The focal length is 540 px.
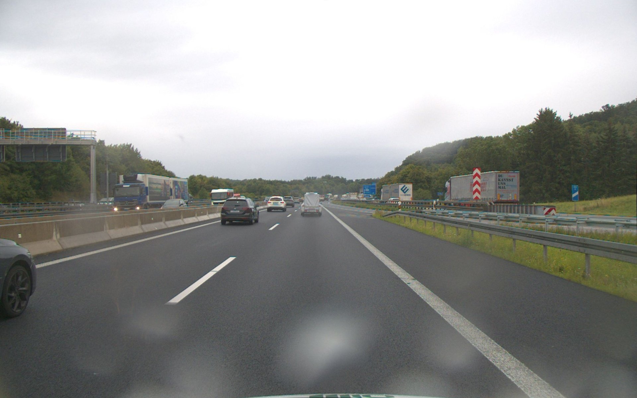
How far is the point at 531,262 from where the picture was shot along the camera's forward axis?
1309 centimetres

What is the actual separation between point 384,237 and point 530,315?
1415 cm

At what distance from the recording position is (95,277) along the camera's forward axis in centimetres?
1014

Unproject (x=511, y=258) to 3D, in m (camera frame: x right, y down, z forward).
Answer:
(4.99, 1.58, 14.28)

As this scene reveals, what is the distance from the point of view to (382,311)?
7.23 m

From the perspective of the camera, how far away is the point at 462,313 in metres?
7.25

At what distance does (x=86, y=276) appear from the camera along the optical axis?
34.1ft

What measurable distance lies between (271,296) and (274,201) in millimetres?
48921

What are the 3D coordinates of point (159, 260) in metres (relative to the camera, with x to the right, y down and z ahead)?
(-4.00, 1.50, 13.06)

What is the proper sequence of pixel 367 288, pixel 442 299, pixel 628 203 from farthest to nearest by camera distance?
pixel 628 203 → pixel 367 288 → pixel 442 299

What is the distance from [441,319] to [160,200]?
50.8 meters

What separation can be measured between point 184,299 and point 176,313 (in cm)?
92

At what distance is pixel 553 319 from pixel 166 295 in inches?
226

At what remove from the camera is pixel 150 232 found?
22380mm

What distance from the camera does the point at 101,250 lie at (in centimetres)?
1528

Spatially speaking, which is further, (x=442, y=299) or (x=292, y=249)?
(x=292, y=249)

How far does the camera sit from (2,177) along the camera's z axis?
252 ft

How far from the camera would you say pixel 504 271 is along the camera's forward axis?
11486 millimetres

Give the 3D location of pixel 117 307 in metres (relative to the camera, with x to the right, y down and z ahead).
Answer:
(-2.86, 1.49, 7.44)

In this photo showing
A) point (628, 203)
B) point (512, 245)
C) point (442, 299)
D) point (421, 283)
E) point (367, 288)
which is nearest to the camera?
point (442, 299)

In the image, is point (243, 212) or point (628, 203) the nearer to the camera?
point (243, 212)

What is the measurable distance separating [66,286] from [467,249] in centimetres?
1149
